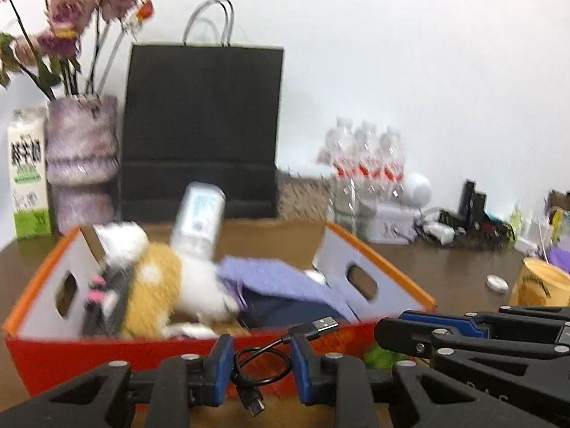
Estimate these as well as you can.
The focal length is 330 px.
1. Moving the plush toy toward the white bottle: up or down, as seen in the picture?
Up
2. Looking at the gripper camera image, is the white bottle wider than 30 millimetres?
Yes
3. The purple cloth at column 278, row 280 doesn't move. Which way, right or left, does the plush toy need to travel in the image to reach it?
Right
